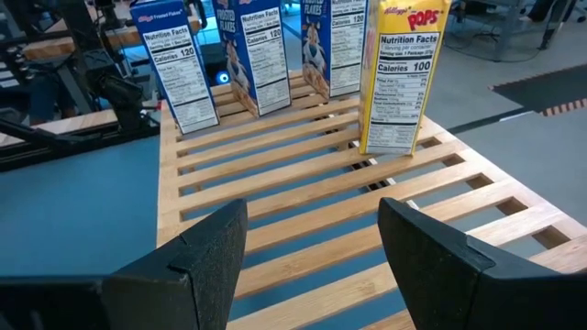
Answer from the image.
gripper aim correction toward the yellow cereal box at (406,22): 57 mm to the right, 73 mm up.
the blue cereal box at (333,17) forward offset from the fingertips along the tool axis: 209 mm.
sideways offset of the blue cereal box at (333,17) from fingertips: 28 mm to the right.
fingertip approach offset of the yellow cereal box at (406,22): 95 mm.
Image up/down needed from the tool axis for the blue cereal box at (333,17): Up.
